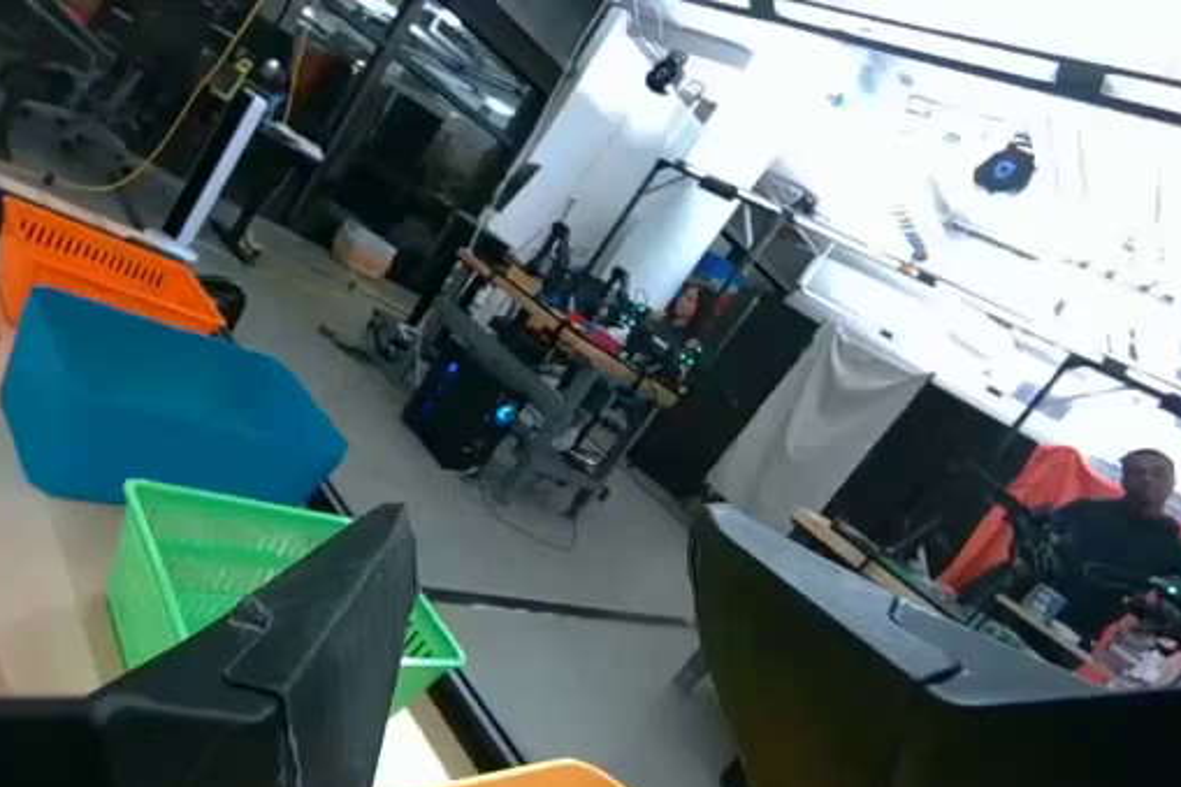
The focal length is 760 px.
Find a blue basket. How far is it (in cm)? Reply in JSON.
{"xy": [128, 363], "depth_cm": 49.7}
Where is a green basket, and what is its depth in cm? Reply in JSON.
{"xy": [205, 546], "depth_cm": 37.5}
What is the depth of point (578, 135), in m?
4.008
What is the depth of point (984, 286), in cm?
403.1
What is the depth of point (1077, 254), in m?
3.860
